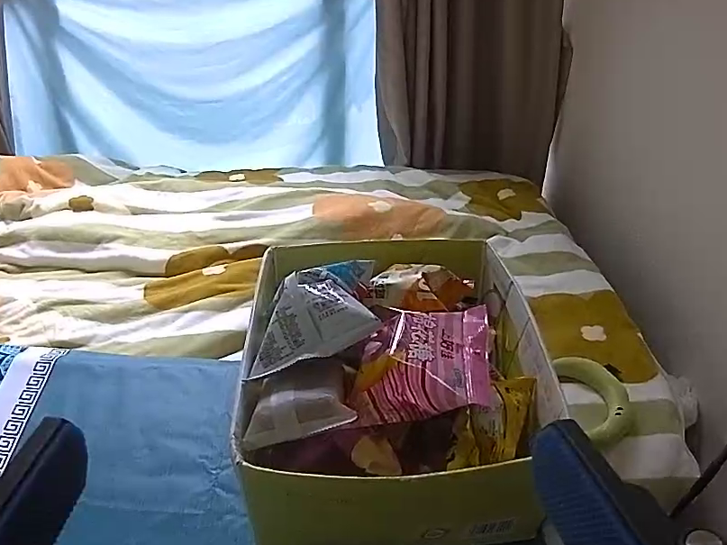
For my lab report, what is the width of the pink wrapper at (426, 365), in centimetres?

I'd say 9.7 cm.

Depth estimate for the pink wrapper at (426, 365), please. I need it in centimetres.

38.3 cm or so.

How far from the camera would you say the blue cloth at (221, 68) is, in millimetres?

It's roughly 1609 mm from the lens.

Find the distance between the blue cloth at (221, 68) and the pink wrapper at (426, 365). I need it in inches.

It comes to 56.9 in.

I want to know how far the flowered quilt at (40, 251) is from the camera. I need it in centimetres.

Somewhere near 114.3 cm.

